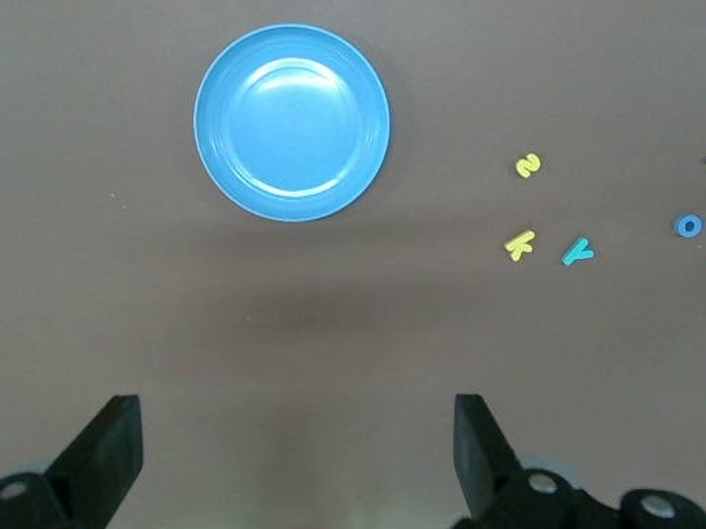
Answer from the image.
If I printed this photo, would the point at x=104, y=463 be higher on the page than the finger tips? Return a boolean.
false
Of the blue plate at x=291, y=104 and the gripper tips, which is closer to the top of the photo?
the blue plate at x=291, y=104
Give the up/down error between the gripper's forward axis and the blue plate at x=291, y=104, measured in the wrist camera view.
up by 5.2 inches
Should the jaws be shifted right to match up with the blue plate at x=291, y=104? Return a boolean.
false
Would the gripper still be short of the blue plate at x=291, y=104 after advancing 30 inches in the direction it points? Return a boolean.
false
